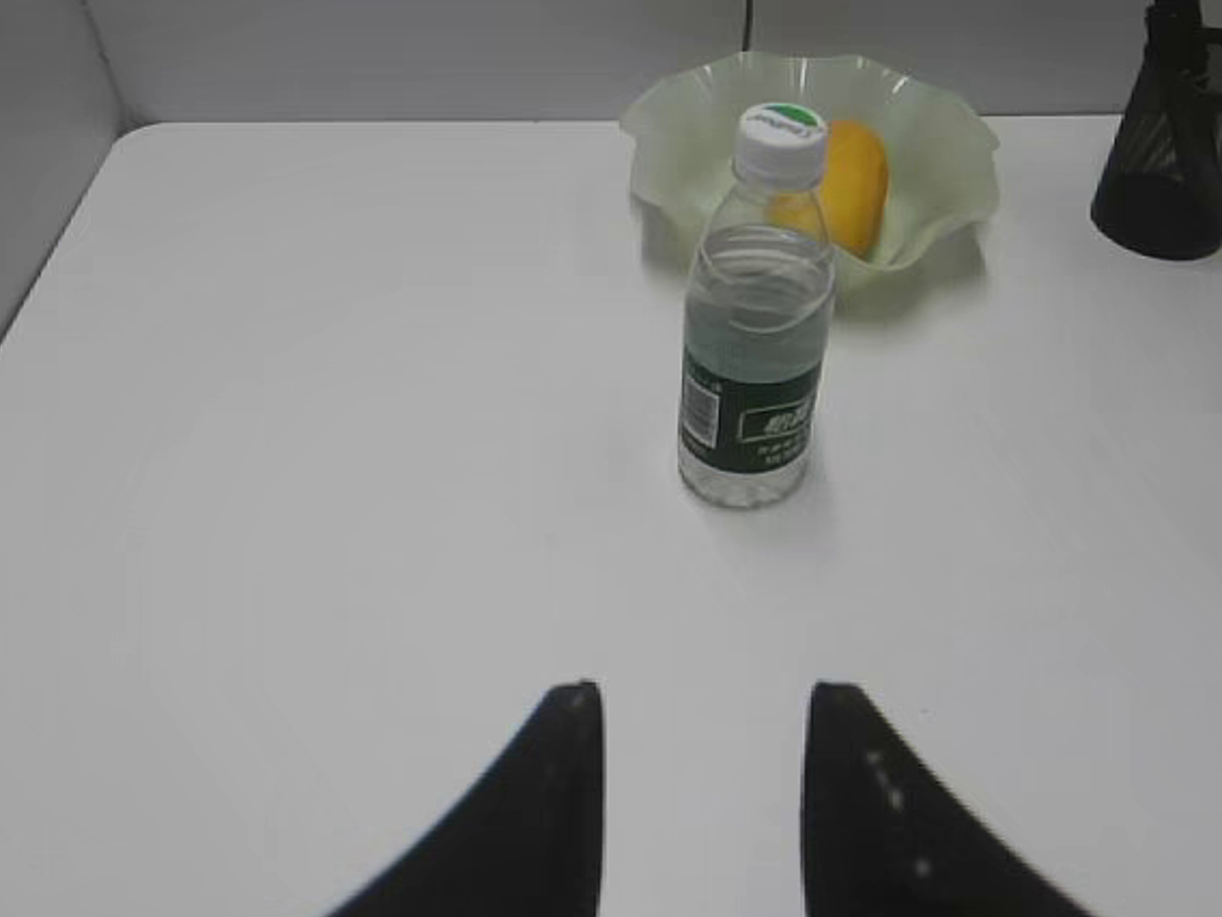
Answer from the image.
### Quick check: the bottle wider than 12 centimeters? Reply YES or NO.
NO

